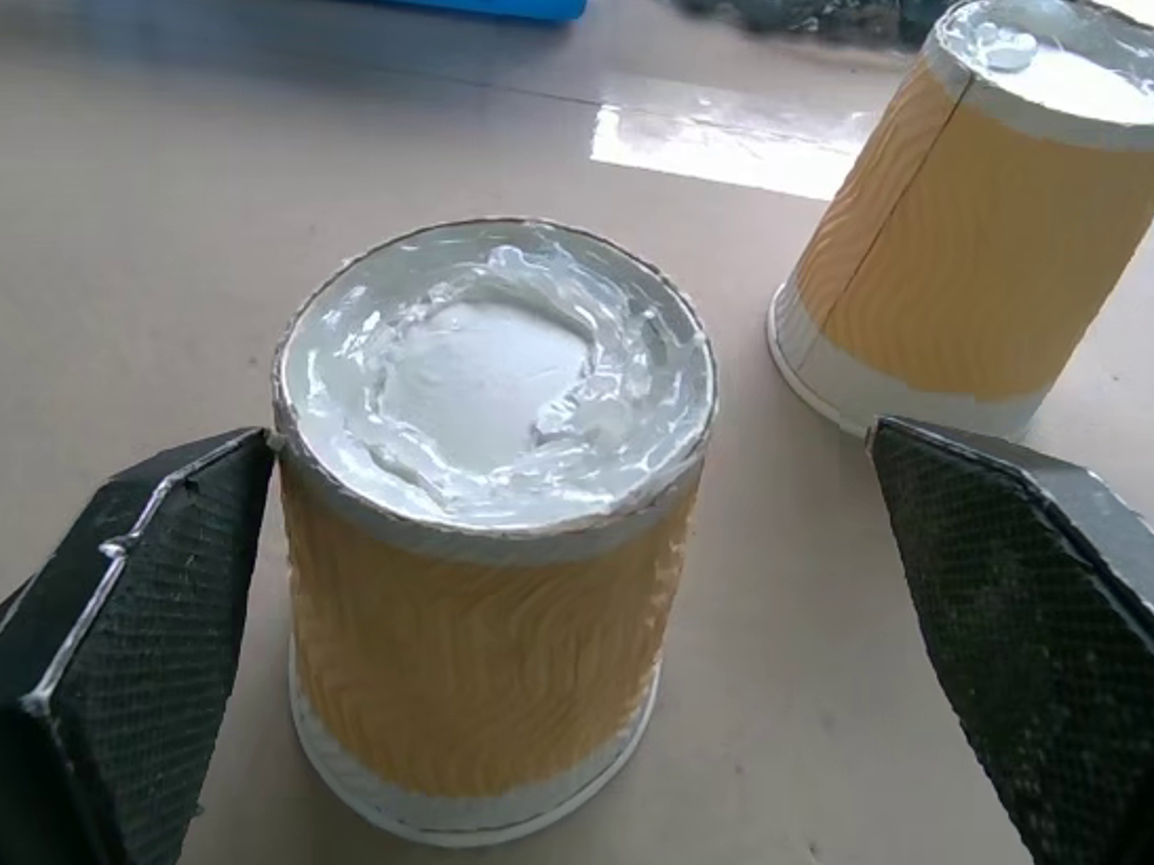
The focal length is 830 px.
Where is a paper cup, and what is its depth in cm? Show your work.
Position in the image: (1011, 180)
Edges: (865, 149), (1107, 292)
Span in the image = √((1107 − 865)² + (292 − 149)²) = 281 px
Real span ≈ 5.7 cm
Depth = focal length × real span ÷ span in the image = 830 × 5.7 ÷ 281 = 16.8 cm
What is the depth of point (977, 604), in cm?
7.8
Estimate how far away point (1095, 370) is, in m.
0.206
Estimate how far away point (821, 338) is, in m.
0.195
